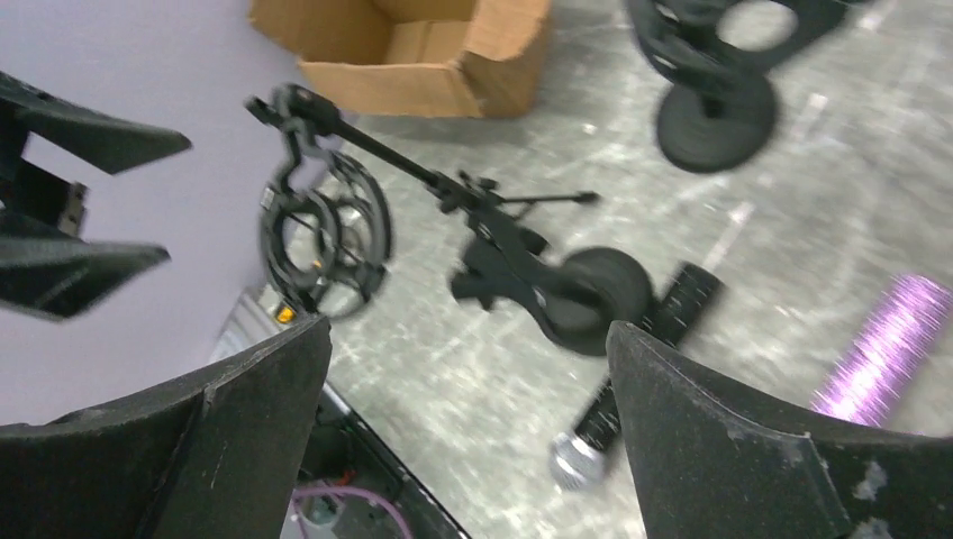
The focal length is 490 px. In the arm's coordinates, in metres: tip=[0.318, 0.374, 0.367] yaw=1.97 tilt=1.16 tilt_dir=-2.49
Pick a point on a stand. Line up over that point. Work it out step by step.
Stand: pixel (590, 292)
Spot straight below the gripper: (670, 360)
Gap right in the picture ≈ -0.059 m
Gap up in the picture ≈ 0.062 m
Picture right, in the arm's axes = (cos(yaw), sin(yaw)) = (cos(1.97), sin(1.97)) = (-0.389, 0.921)
Picture up, in the arm's axes = (-sin(yaw), cos(yaw)) = (-0.921, -0.389)
Move = gap right * picture right + gap up * picture up = -0.059 * (-0.389, 0.921) + 0.062 * (-0.921, -0.389) = (-0.034, -0.078) m
Goal = tip + move = (0.318, 0.374) + (-0.034, -0.078) = (0.284, 0.296) m
Distance to move = sqrt((-0.034)^2 + (-0.078)^2) = 0.085 m
Lined up before the move (within 0.02 m)? 0.085 >= 0.02, so no
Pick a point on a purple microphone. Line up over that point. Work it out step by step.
Purple microphone: pixel (859, 395)
Spot straight below the gripper: (670, 360)
Gap right in the picture ≈ 0.134 m
Gap up in the picture ≈ -0.029 m
Picture right, in the arm's axes = (cos(yaw), sin(yaw)) = (cos(1.97), sin(1.97)) = (-0.389, 0.921)
Picture up, in the arm's axes = (-sin(yaw), cos(yaw)) = (-0.921, -0.389)
Move = gap right * picture right + gap up * picture up = 0.134 * (-0.389, 0.921) + (-0.029) * (-0.921, -0.389) = (-0.025, 0.135) m
Goal = tip + move = (0.318, 0.374) + (-0.025, 0.135) = (0.293, 0.509) m
Distance to move = sqrt((-0.025)^2 + 0.135^2) = 0.137 m
Lined up before the move (within 0.02 m)? 0.137 >= 0.02, so no
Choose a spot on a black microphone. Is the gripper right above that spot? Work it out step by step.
Black microphone: pixel (580, 446)
Spot straight below the gripper: (670, 360)
Gap right in the picture ≈ -0.074 m
Gap up in the picture ≈ -0.075 m
Picture right, in the arm's axes = (cos(yaw), sin(yaw)) = (cos(1.97), sin(1.97)) = (-0.389, 0.921)
Picture up, in the arm's axes = (-sin(yaw), cos(yaw)) = (-0.921, -0.389)
Move = gap right * picture right + gap up * picture up = -0.074 * (-0.389, 0.921) + (-0.075) * (-0.921, -0.389) = (0.098, -0.039) m
Goal = tip + move = (0.318, 0.374) + (0.098, -0.039) = (0.416, 0.335) m
Distance to move = sqrt(0.098^2 + (-0.039)^2) = 0.105 m
Lined up (within 0.02 m)? 0.105 >= 0.02, so no
